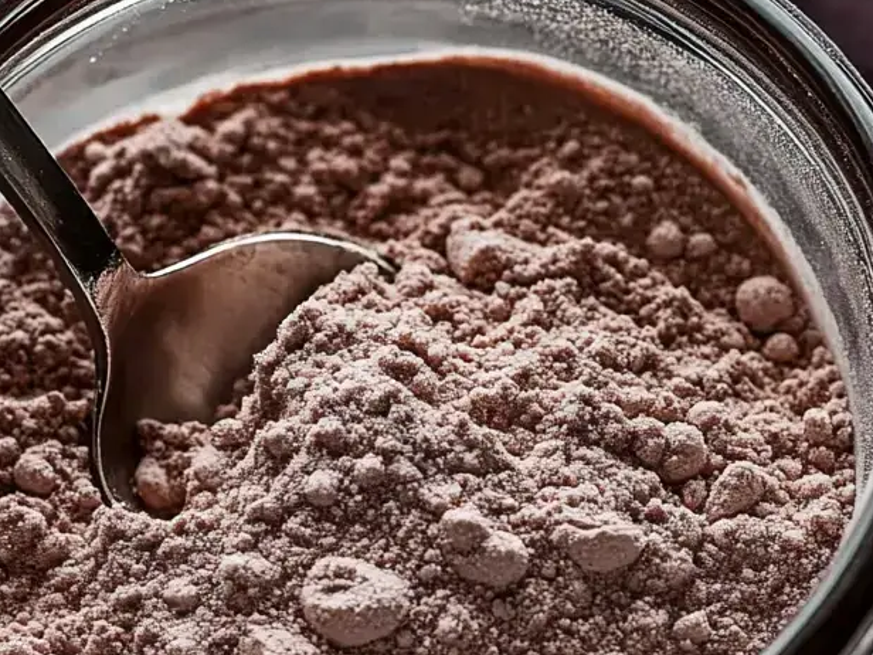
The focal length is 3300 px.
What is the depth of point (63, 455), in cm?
34.3
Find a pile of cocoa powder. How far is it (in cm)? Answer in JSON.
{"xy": [394, 451], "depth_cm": 32.0}
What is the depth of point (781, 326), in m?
0.348
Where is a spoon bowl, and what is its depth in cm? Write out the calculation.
Pixel: (194, 335)
Opposite edges: (91, 427), (313, 236)
Apparent span = sqrt((313 - 91)^2 + (427 - 236)^2) = 293 px
True span: about 3.1 cm
Depth = focal length * true span / apparent span = 3300 * 3.1 / 293 = 34.9 cm
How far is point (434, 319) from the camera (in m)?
0.343
